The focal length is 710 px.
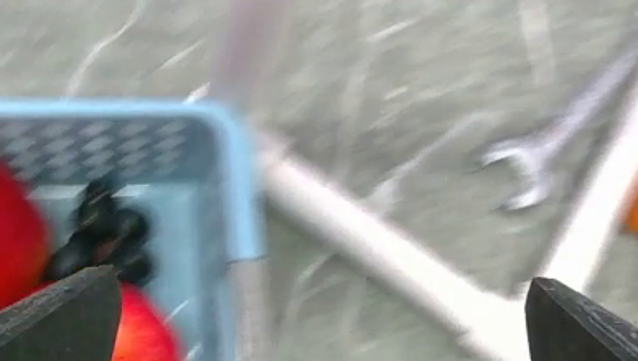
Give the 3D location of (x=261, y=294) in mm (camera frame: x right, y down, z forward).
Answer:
(-22, 44, 273)

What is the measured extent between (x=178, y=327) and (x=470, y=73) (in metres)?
0.22

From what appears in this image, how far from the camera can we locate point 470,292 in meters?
0.35

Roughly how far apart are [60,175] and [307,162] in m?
0.12

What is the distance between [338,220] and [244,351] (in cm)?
9.9

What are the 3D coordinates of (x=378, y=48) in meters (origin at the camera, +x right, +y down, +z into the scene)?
(0.035, -0.076, 0.413)

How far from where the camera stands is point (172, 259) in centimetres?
34.4

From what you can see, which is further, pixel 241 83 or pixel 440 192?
pixel 440 192

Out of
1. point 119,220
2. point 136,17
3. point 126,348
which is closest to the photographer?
point 126,348

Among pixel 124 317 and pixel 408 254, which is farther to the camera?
pixel 408 254

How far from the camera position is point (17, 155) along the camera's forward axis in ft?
0.98

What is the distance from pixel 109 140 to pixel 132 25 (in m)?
0.10

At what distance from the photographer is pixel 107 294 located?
0.14 meters

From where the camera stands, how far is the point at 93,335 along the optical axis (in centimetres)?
13.6

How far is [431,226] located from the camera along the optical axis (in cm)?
38.8

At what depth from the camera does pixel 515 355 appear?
1.151ft

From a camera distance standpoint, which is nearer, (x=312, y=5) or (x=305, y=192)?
(x=305, y=192)

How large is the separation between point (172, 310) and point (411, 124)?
0.549 feet

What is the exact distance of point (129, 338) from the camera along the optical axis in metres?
0.24

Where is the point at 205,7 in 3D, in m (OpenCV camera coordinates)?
(-0.062, -0.094, 0.394)

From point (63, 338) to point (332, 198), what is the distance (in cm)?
23.3

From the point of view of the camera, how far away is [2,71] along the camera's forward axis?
14.04 inches

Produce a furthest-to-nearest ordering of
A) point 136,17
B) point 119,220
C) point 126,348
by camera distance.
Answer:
1. point 136,17
2. point 119,220
3. point 126,348
